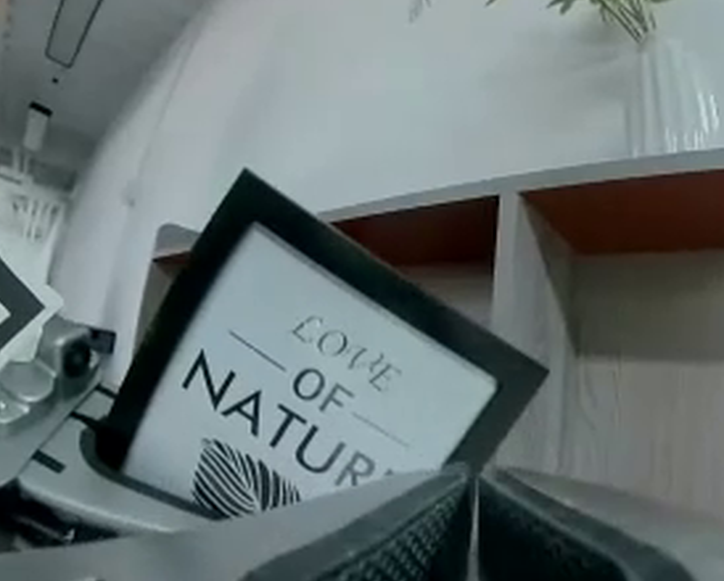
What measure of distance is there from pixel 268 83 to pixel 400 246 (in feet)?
2.40

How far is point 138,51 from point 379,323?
3.32 metres

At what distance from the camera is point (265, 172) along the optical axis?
76.2cm

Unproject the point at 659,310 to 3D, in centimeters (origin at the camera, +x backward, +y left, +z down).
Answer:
(-24.2, -21.7, 1.8)

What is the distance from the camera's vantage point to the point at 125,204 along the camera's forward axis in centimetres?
168.4

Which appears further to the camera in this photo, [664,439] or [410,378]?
[664,439]

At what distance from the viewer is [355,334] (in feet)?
0.54

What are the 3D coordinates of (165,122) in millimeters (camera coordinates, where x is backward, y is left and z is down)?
(-1576, 839, -669)

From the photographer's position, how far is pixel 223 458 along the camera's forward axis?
6.98 inches

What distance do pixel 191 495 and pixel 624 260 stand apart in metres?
0.32

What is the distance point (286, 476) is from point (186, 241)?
62.2 centimetres

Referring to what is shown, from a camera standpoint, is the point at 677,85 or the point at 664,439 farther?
the point at 664,439

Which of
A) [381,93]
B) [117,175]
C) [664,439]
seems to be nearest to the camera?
[664,439]

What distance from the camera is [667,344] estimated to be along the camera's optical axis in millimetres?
234

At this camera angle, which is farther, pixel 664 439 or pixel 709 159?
pixel 664 439

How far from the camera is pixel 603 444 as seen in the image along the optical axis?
0.26 meters

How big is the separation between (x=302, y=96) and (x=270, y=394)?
2.325ft

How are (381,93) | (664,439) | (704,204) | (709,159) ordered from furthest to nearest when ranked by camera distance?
(381,93), (664,439), (704,204), (709,159)

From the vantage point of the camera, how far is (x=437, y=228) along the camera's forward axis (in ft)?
0.98

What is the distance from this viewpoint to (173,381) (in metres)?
0.18

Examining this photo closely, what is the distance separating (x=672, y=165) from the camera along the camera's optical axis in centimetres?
15.0

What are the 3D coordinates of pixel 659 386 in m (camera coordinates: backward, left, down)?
(-0.233, -0.210, 0.075)

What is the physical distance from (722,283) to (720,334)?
0.123 feet
